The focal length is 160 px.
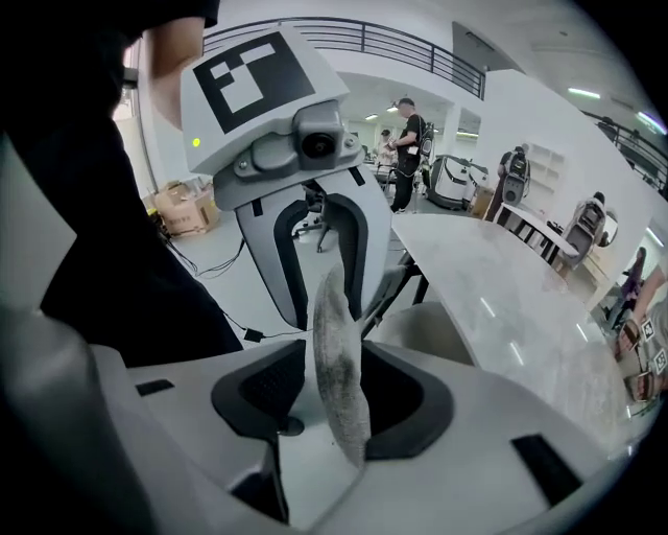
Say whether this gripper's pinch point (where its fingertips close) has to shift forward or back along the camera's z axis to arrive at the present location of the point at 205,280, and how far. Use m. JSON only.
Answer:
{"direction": "forward", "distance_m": 1.180}

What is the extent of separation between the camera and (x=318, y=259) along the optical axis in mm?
1473

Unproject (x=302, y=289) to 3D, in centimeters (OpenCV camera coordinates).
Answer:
(-2.4, 1.9, 11.7)

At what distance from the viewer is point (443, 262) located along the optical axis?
286 mm

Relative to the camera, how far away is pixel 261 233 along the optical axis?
4.21 inches

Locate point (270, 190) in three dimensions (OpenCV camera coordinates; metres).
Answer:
(-0.046, -0.054, 0.104)

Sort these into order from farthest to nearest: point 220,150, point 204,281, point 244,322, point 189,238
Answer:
1. point 189,238
2. point 204,281
3. point 244,322
4. point 220,150

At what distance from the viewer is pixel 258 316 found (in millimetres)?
1086

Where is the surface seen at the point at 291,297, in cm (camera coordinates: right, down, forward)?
(-3.1, 2.4, 11.2)

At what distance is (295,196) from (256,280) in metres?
1.41

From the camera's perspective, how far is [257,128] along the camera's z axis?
7.1 centimetres

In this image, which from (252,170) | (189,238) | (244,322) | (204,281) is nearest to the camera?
(252,170)

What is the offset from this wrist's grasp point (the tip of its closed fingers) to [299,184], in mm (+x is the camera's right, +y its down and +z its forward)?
(-19, -112, 1)

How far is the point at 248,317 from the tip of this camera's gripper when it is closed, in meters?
1.21

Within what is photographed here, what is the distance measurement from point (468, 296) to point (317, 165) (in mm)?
299

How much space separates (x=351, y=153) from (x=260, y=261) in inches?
4.12

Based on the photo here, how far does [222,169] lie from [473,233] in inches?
24.26

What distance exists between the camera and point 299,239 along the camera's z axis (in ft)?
5.56

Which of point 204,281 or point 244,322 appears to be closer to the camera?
point 244,322

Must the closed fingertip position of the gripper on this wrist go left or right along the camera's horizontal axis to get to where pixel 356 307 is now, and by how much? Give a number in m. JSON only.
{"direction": "right", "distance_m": 0.024}

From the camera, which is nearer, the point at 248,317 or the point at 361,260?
the point at 361,260

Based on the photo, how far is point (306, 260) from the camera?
146.6cm

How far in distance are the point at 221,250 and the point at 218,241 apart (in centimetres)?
21.2

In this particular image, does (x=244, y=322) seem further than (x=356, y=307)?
Yes

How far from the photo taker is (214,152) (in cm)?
7.0

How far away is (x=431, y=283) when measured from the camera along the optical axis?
243 millimetres

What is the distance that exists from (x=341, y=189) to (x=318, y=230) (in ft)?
5.77
